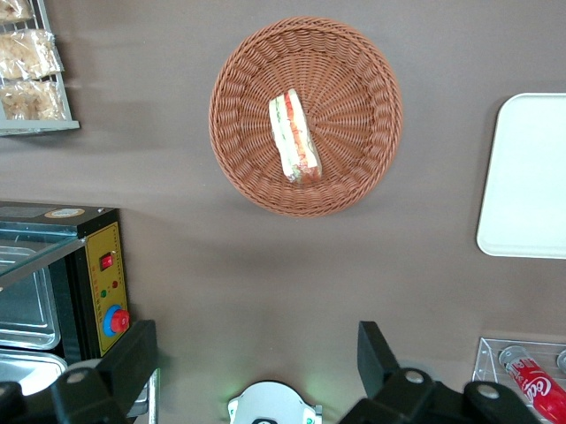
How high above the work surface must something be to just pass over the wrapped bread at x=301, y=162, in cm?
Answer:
11.0
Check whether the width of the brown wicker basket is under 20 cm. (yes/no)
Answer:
no
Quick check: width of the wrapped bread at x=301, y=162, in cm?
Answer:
5.0
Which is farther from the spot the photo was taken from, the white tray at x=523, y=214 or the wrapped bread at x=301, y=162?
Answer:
white tray
